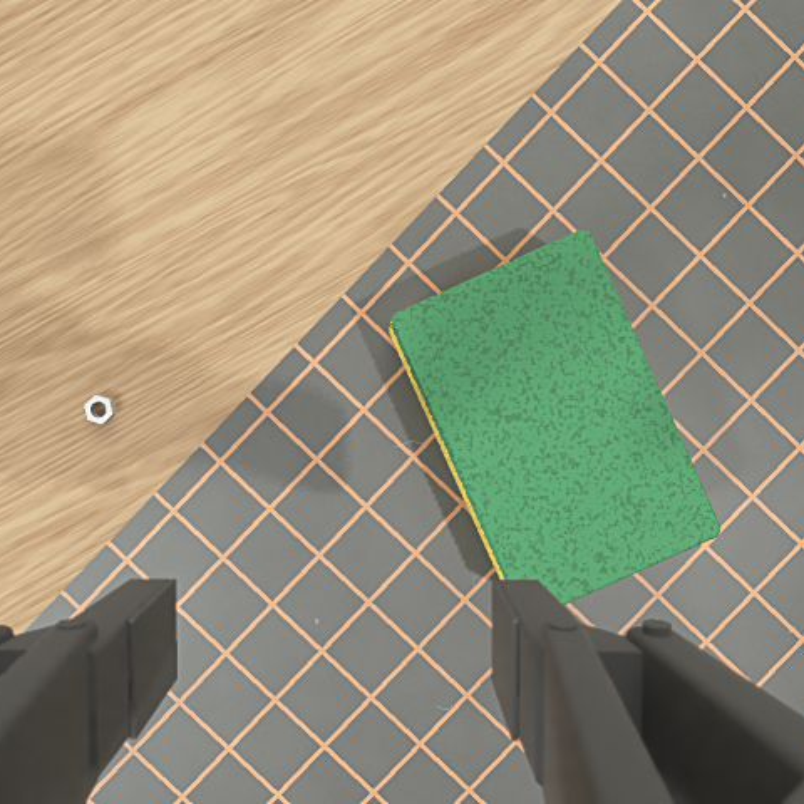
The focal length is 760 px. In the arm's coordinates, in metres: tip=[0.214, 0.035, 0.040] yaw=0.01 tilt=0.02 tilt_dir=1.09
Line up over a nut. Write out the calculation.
Nut: pixel (92, 409)
Going straight down, the gripper lands at: (353, 522)
Gap right in the image ≈ -0.099 m
Gap up in the image ≈ 0.043 m
Image right, in the arm's axes = (cos(yaw), sin(yaw)) = (cos(0.01), sin(0.01)) = (1.000, 0.010)
Image up, in the arm's axes = (-sin(yaw), cos(yaw)) = (-0.010, 1.000)
Move = gap right × image right + gap up × image up = -0.099 × (1.000, 0.010) + 0.043 × (-0.010, 1.000) = (-0.099, 0.042) m
New position = tip + move = (0.214, 0.035) + (-0.099, 0.042) = (0.115, 0.077) m
Distance to move = √((-0.099)² + 0.042²) = 0.108 m
Lined up before the move (within 0.02 m)? 0.108 ≥ 0.02, so no
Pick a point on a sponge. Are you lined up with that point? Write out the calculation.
Sponge: pixel (555, 421)
Going straight down, the gripper lands at: (353, 522)
Gap right in the image ≈ 0.067 m
Gap up in the image ≈ 0.040 m
Image right, in the arm's axes = (cos(yaw), sin(yaw)) = (cos(0.01), sin(0.01)) = (1.000, 0.010)
Image up, in the arm's axes = (-sin(yaw), cos(yaw)) = (-0.010, 1.000)
Move = gap right × image right + gap up × image up = 0.067 × (1.000, 0.010) + 0.040 × (-0.010, 1.000) = (0.067, 0.041) m
New position = tip + move = (0.214, 0.035) + (0.067, 0.041) = (0.281, 0.076) m
Distance to move = √(0.067² + 0.041²) = 0.079 m
Lined up (within 0.02 m)? 0.079 ≥ 0.02, so no
